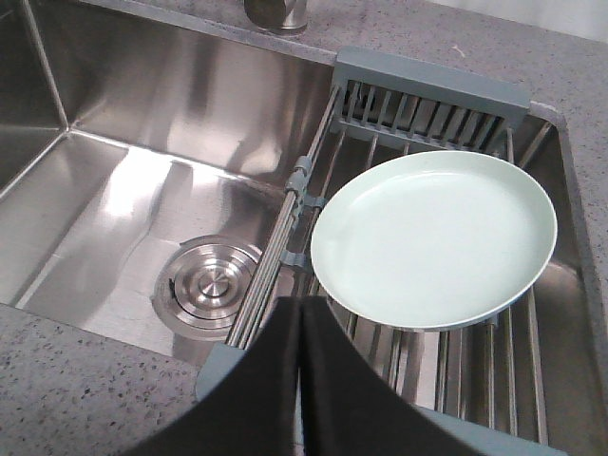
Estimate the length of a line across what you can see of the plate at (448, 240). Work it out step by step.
Physical size ≈ 17.8 cm
Edge pixels: (312, 240), (555, 240)
Size in pixels = 555 − 312 = 243 px
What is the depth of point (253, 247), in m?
0.571
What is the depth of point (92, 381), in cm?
24.3
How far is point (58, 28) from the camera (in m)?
0.549
